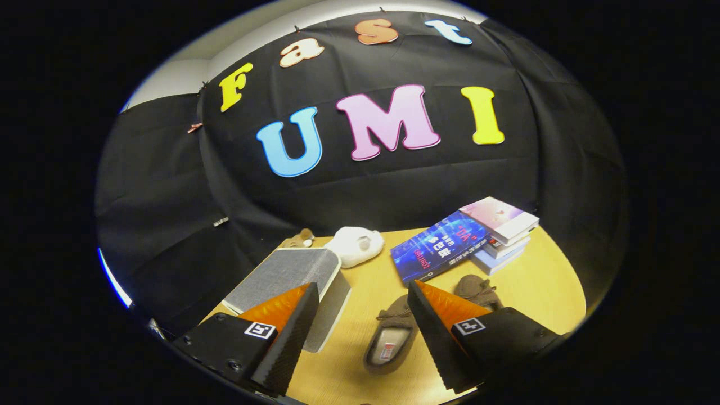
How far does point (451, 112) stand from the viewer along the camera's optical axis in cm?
56.8

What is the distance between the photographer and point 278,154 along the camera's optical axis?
764 mm

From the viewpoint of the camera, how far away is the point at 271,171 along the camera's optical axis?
2.650ft

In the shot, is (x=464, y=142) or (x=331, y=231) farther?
(x=331, y=231)

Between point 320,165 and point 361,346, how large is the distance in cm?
74.5

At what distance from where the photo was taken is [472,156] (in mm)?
631

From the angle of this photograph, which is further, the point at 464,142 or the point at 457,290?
the point at 464,142

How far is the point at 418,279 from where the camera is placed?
0.421m

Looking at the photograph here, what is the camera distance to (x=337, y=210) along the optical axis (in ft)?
2.735

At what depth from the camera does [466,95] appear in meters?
0.518

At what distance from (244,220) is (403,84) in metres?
1.158

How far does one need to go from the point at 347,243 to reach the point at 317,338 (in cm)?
32.4

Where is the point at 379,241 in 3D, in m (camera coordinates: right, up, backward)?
(0.049, -0.115, -0.585)

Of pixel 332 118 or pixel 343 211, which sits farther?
pixel 343 211

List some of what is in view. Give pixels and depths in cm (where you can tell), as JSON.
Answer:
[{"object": "grey fabric storage box", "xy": [292, 275], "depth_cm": 35.0}, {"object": "small brown toy", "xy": [302, 239], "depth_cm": 79.4}, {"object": "wooden table", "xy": [540, 281]}, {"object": "blue book", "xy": [438, 247], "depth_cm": 46.6}, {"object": "white plush toy", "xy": [355, 246], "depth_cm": 53.8}, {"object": "brown slipper-like shoe", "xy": [392, 334]}]

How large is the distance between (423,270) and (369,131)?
59.1cm

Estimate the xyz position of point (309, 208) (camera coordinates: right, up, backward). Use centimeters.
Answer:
(-26.5, 0.6, -86.1)

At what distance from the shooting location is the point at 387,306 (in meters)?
0.395
